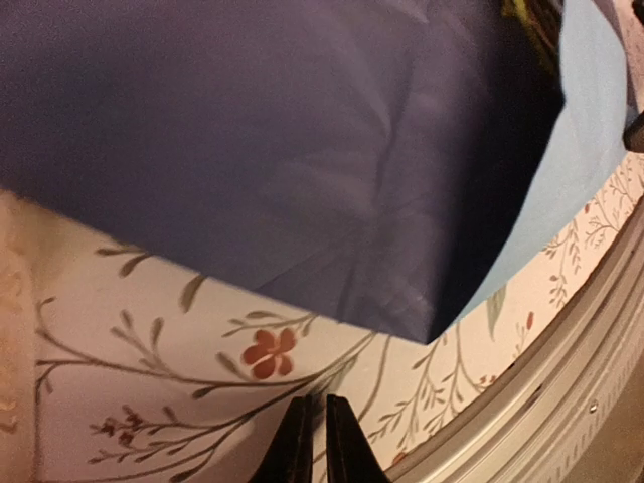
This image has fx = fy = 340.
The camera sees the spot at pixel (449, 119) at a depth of 11.8 centimeters.
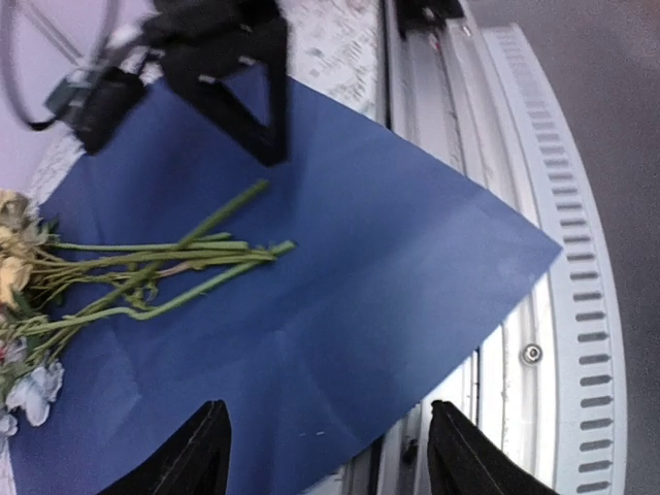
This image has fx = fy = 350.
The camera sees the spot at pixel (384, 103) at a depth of 26.1 centimeters.
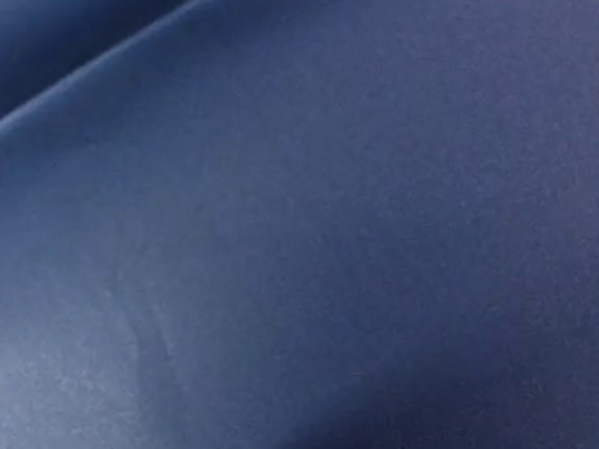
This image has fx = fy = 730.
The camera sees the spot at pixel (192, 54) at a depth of 9.8 centimeters.
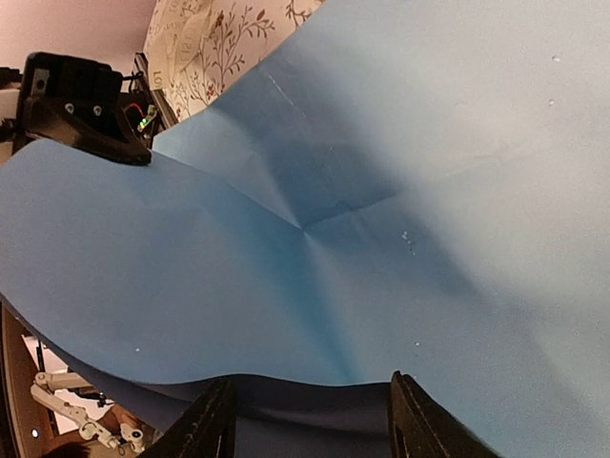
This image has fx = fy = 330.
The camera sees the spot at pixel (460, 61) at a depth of 11.1 centimeters.
